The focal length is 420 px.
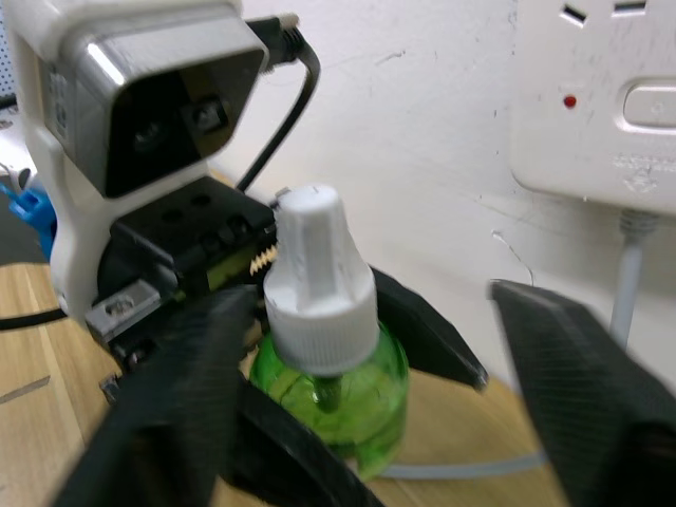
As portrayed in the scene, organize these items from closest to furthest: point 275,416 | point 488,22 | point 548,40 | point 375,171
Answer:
point 275,416 → point 548,40 → point 488,22 → point 375,171

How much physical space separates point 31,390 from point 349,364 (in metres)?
0.32

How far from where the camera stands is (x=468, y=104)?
0.26 metres

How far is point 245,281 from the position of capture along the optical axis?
132mm

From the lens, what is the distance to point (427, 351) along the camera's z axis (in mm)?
127

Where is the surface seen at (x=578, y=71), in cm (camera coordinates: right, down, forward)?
(8.6, -6.5, 14.6)

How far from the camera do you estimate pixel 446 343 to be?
0.401 feet

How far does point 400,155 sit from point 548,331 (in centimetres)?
25.4

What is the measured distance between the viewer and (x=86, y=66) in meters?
0.08

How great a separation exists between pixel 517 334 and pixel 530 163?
109mm

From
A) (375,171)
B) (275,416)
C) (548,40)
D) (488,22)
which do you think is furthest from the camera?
(375,171)

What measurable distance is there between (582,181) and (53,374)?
0.37m

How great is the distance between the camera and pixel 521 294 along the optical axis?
91mm

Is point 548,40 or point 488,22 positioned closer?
point 548,40

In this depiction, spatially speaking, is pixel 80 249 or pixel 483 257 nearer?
pixel 80 249

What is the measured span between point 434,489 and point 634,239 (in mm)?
175

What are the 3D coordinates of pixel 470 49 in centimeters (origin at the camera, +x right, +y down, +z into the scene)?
(8.1, -12.3, 24.8)

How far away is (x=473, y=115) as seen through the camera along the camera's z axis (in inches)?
10.15

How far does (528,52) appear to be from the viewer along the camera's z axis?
15.4 cm

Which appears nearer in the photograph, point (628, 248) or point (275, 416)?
point (275, 416)

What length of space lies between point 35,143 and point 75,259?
3.3 cm

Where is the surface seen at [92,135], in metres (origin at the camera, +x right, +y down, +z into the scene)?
(-0.051, -0.024, 0.085)

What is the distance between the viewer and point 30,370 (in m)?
0.32
